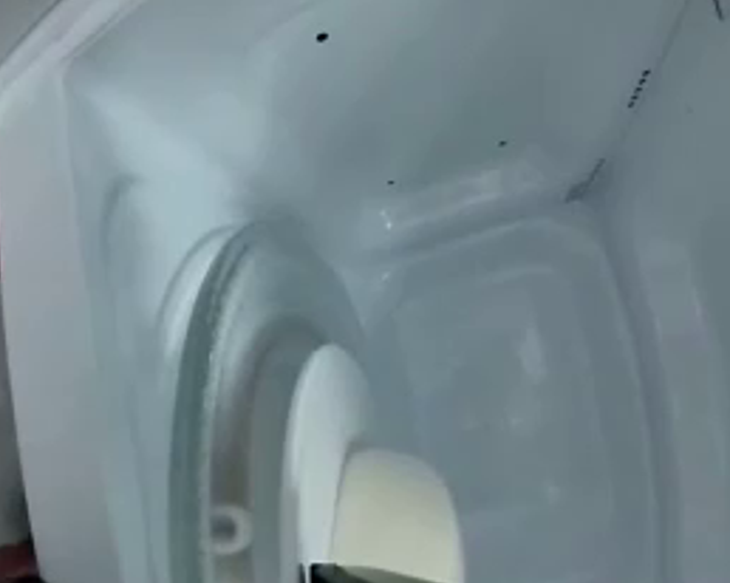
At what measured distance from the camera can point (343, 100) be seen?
6.45 inches

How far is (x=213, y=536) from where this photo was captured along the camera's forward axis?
84 millimetres

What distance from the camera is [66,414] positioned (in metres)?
0.064

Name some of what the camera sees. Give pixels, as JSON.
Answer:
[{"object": "glass turntable", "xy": [222, 533]}, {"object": "white plate", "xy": [329, 448]}]

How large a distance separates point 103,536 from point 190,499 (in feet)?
0.070

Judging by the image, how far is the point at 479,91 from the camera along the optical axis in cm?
19.3

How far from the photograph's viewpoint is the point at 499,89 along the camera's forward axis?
0.193m

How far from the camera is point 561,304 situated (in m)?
0.295

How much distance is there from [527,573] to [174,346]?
0.987ft

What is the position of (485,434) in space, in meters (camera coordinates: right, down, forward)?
(0.084, 0.091, 0.294)

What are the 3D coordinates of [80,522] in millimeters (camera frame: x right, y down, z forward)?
(-50, 44, 59)

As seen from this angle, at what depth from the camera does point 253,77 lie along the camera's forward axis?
12.4 centimetres

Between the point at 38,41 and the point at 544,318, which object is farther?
the point at 544,318

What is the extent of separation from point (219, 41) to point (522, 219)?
9.45 inches

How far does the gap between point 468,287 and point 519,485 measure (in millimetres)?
133

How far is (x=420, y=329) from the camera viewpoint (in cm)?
30.9

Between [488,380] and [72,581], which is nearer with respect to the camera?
[72,581]

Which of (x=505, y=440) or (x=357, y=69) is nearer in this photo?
(x=357, y=69)
